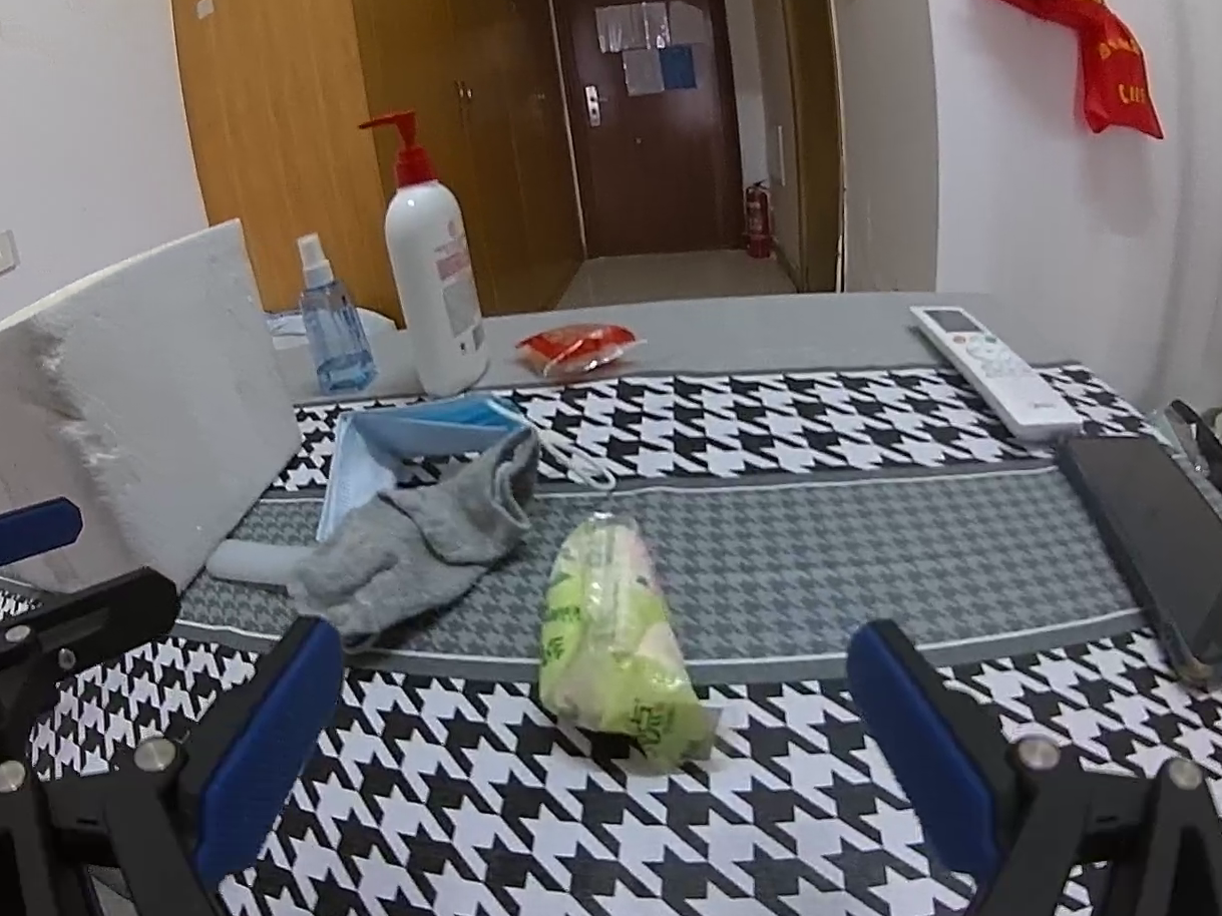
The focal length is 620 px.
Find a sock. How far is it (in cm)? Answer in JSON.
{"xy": [433, 547], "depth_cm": 25.8}
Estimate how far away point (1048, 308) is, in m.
1.127
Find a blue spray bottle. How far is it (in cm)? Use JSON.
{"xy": [333, 325], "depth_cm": 43.8}
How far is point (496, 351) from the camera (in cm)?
48.6
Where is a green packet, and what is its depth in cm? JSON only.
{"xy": [618, 647], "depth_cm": 16.7}
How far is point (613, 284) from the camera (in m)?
3.308
